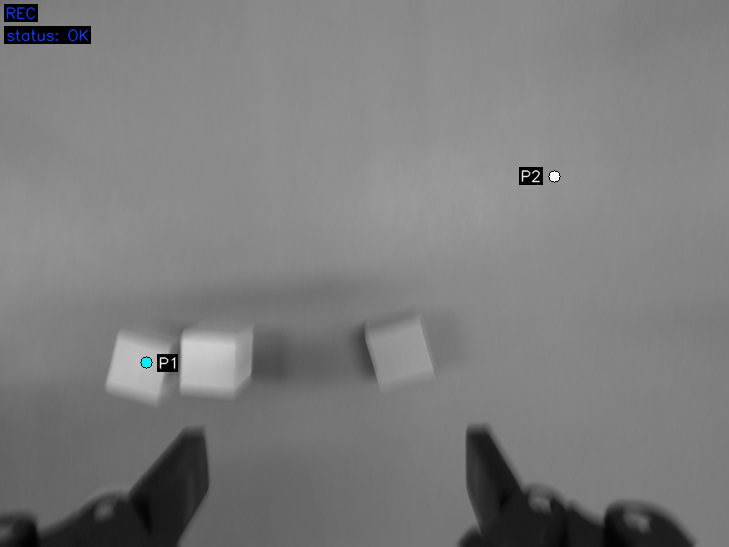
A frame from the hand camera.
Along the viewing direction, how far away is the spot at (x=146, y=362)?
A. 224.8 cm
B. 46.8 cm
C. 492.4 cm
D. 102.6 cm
B
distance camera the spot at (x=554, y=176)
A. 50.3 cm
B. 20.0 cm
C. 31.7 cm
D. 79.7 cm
A
